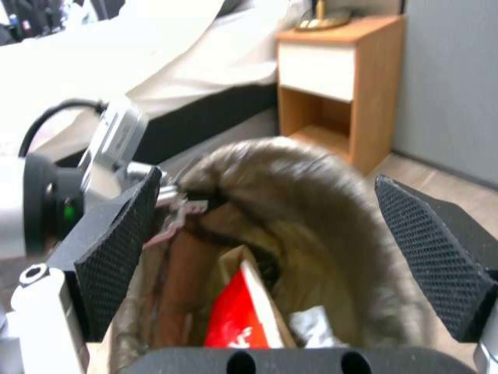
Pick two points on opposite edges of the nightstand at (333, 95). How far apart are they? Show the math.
True size ≈ 49.6 cm
Endpoints: (278, 97), (397, 94)
Apparent size = √((397 - 278)² + (97 - 94)²) = 119 px
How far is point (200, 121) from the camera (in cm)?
101.1
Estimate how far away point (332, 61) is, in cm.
87.5
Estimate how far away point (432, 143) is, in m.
0.994
